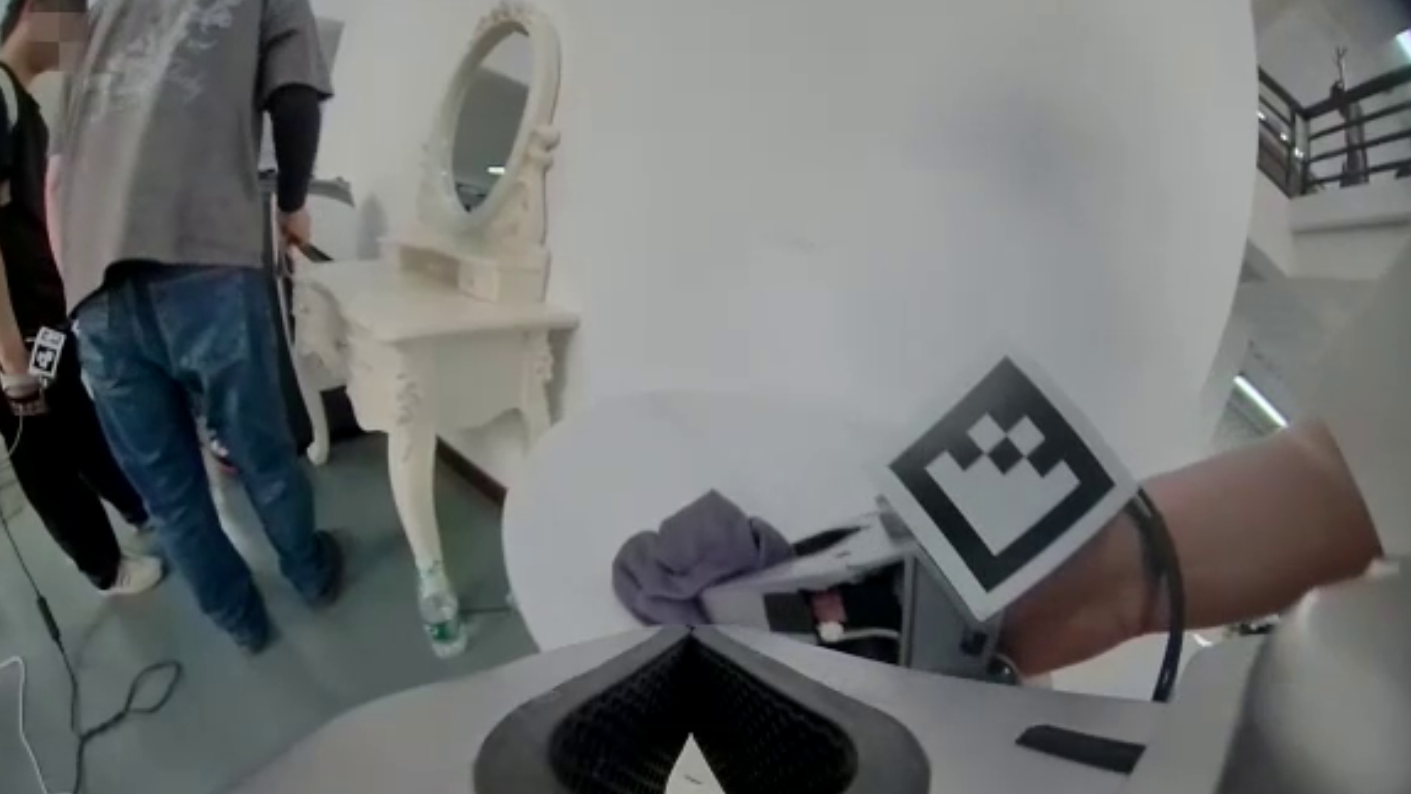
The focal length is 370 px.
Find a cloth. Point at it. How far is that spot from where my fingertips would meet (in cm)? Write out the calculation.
Where the fingertips would meet: at (708, 619), depth ≈ 11.0 cm
Cloth: at (706, 542), depth ≈ 19.9 cm
Forward = object depth - fingertip depth = 19.9 - 11.0 = 8.9 cm
Right of the fingertips ≈ 0.5 cm
Down from the fingertips ≈ -0.2 cm
Straight-line distance = sqrt(forward^2 + right^2 + down^2) = sqrt(8.9^2 + 0.5^2 + (-0.2)^2) = 8.9 cm
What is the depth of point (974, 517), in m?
0.096
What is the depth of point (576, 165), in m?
0.717
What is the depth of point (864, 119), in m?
0.453
